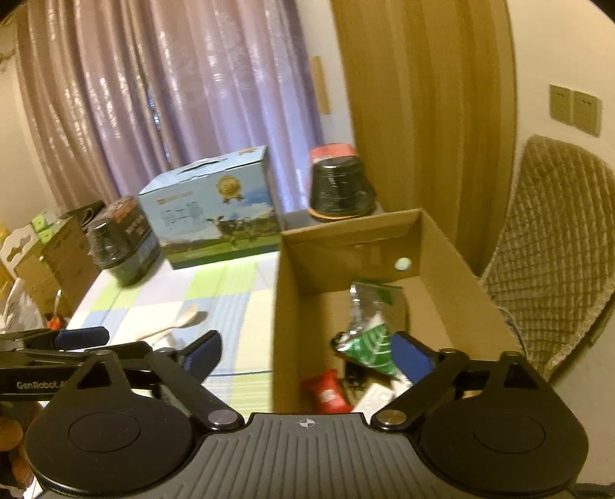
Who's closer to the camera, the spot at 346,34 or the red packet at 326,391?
The red packet at 326,391, it seems.

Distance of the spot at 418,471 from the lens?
Its depth is about 4.0cm.

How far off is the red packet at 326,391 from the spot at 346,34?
I'd say 67.8cm.

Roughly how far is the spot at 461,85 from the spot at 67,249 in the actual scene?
Best guess: 164.9cm.

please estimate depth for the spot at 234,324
Roughly 46.3cm.

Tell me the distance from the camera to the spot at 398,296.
Roughly 40.8cm.

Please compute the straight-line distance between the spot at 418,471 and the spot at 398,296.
Around 38.6cm.

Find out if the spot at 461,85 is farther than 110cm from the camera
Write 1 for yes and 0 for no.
0

